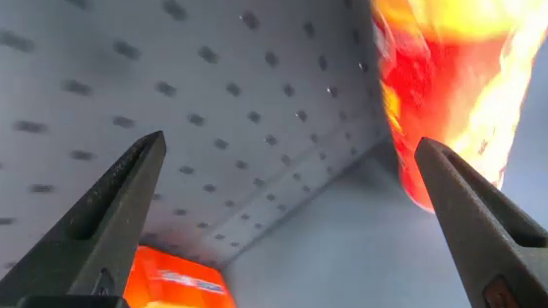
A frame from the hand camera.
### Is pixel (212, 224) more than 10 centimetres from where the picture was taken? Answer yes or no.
Yes

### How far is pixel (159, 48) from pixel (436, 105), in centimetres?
11.4 centimetres

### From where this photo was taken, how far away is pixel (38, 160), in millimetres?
134 millimetres

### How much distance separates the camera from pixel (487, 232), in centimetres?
8.4 centimetres

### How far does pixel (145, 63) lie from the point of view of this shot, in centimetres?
13.2 centimetres

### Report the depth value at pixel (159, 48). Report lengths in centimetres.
13.2 centimetres

